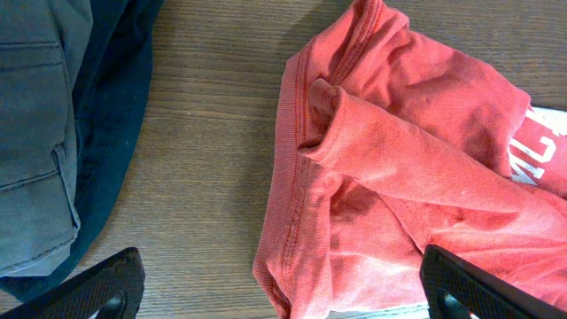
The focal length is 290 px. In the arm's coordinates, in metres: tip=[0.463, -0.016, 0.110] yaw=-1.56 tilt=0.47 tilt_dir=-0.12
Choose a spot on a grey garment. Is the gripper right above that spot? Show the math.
Grey garment: pixel (46, 26)
Going straight down, the gripper lands at: (272, 208)
Offset right in the picture ≈ -0.109 m
Offset up in the picture ≈ 0.096 m
Picture right, in the arm's axes = (cos(yaw), sin(yaw)) = (cos(-1.56), sin(-1.56)) = (0.011, -1.000)
Picture up, in the arm's axes = (-sin(yaw), cos(yaw)) = (1.000, 0.011)
Move = offset right * picture right + offset up * picture up = -0.109 * (0.011, -1.000) + 0.096 * (1.000, 0.011) = (0.095, 0.110) m
New position = tip + move = (0.463, -0.016) + (0.095, 0.110) = (0.558, 0.094) m
Length of the move = sqrt(0.095^2 + 0.110^2) = 0.145 m
Lined up (within 0.02 m)? 0.145 >= 0.02, so no
